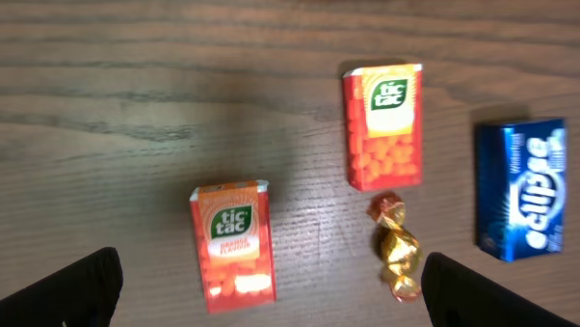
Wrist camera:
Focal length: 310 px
What horizontal direction, left or right, takes the blue gum pack to the gold foil-wrapped candy in this picture?
left
If the robot moves its gripper to the right, does the gripper move away from the orange rectangular plastic mint box @ <234, 245>? (yes/no)
yes
Which way does the blue gum pack have to go in the picture to reach the orange rectangular plastic mint box @ <234, 245>? Up or down?
down
Which direction in the image, down or up, should the gold foil-wrapped candy be moved toward the blue gum pack?
up
